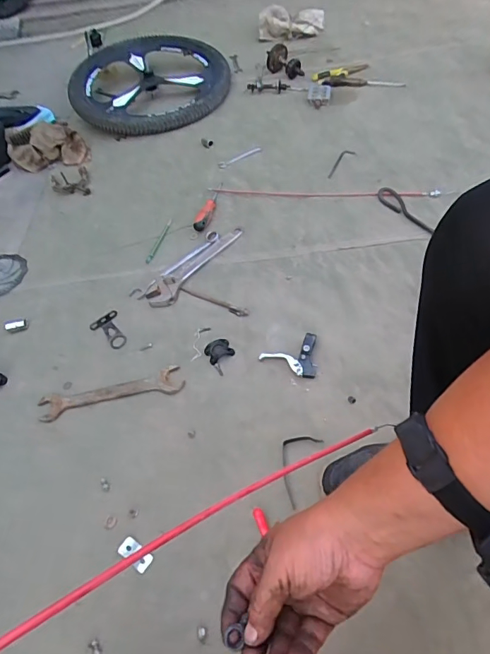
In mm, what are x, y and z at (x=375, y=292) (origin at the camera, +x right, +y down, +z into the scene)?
(263, -70, 888)

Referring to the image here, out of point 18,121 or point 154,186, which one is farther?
point 18,121

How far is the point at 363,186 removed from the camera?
42.71 inches

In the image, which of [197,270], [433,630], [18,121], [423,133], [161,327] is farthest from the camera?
[18,121]

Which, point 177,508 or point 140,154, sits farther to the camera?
point 140,154

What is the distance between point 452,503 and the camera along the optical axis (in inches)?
11.22

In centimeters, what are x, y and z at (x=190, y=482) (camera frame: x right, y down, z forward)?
(-8.6, 24.5, 69.8)

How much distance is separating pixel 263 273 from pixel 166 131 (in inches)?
28.63

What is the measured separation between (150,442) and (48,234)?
699 millimetres

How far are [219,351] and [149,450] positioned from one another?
21.8 cm

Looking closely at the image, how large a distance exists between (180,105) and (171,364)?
1013mm

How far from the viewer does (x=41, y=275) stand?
1053mm

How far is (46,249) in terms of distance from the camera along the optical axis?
3.668 ft

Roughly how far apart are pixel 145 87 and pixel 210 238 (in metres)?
0.78

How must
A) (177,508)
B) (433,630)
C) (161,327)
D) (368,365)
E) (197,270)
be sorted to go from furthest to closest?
1. (197,270)
2. (161,327)
3. (368,365)
4. (177,508)
5. (433,630)

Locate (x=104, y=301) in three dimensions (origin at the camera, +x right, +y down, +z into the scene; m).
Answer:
(-0.305, -0.055, 0.963)

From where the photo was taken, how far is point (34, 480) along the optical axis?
2.409ft

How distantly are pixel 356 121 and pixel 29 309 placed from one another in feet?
3.27

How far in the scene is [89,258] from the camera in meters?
1.08

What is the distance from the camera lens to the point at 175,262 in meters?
1.03

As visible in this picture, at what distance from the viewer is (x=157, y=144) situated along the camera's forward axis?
1.35m

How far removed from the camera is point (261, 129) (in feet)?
4.29
